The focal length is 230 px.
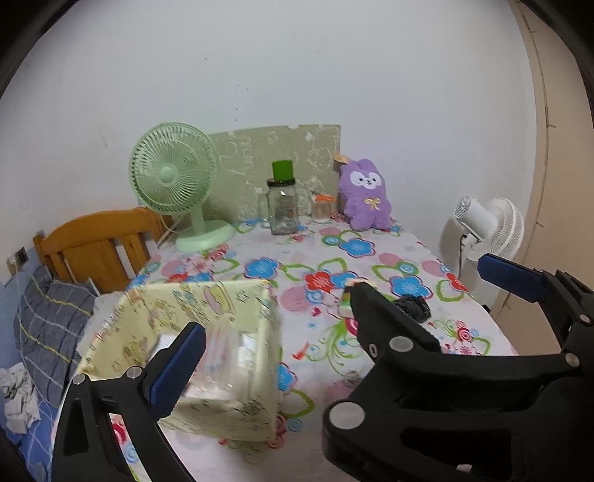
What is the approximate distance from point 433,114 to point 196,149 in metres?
0.72

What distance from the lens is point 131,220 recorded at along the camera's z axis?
0.60 meters

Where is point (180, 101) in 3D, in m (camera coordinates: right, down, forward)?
(-0.343, -0.458, 0.479)

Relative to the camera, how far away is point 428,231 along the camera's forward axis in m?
0.77

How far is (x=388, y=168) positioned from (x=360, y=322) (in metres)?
0.69

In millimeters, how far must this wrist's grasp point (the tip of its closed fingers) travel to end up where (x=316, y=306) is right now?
221

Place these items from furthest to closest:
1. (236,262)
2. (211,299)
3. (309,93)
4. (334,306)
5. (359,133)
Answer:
(359,133), (309,93), (236,262), (334,306), (211,299)

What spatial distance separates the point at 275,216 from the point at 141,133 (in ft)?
1.71

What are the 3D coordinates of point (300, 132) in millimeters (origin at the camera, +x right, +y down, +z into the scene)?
(3, -359, 576)

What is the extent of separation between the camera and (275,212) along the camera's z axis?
54.6cm

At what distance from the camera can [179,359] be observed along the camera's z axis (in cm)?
7.7

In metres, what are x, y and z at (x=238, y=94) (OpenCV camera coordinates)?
(-0.168, -0.459, 0.499)

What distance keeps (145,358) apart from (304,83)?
0.71m

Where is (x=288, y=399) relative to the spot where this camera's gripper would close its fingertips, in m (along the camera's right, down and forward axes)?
(-0.012, 0.119, 0.086)

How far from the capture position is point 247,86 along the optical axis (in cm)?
49.0

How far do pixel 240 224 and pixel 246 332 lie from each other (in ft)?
1.48

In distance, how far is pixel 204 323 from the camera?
0.27 m

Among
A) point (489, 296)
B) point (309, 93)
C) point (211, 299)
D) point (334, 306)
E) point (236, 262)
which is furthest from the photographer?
point (489, 296)

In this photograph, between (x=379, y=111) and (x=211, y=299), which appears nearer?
(x=211, y=299)

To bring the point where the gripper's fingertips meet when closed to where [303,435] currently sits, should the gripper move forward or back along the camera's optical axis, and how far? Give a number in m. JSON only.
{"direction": "forward", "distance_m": 0.048}

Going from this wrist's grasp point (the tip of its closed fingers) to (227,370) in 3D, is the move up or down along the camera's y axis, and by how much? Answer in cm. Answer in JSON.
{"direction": "down", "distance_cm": 7.1}

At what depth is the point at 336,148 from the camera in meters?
0.61

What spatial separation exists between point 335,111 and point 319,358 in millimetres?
620

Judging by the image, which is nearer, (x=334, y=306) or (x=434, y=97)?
(x=334, y=306)

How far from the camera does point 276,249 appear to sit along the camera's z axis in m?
0.51

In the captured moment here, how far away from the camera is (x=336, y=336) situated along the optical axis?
293 millimetres

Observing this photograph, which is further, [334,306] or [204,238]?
[204,238]
